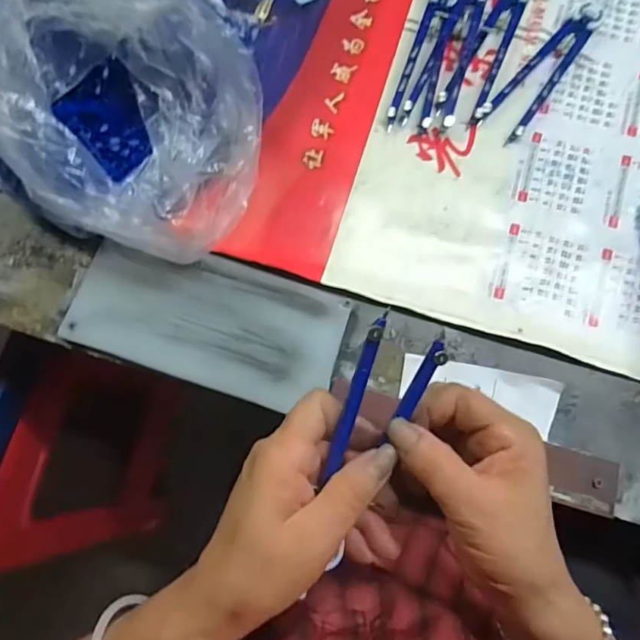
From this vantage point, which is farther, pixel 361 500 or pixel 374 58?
pixel 374 58

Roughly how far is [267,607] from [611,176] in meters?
0.386

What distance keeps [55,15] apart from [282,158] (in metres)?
0.175

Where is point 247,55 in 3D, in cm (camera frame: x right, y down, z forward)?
(-5.0, -18.2, 33.4)

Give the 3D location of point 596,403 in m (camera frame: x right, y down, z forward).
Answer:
(0.198, 0.059, 0.348)

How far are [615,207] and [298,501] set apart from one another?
0.328 meters

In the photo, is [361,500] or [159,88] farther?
[159,88]

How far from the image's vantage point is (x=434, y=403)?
259 mm

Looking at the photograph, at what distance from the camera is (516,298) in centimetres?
36.2

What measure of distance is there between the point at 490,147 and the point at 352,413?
0.858ft

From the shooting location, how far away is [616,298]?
361mm

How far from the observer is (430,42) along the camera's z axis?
1.314 feet

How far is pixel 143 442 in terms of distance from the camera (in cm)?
83.0

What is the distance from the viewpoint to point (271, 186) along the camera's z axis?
386mm

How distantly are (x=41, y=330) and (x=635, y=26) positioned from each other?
544mm

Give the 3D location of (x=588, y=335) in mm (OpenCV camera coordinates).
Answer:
(197, 11, 355)

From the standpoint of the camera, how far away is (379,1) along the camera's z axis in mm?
421

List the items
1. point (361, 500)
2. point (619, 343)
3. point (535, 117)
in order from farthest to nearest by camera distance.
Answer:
point (535, 117) → point (619, 343) → point (361, 500)

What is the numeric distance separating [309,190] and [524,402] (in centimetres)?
22.7

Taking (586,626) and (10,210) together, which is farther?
(10,210)

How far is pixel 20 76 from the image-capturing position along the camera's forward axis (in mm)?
308

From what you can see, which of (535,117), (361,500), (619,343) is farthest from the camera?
(535,117)

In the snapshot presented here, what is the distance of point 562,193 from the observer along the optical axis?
380 millimetres
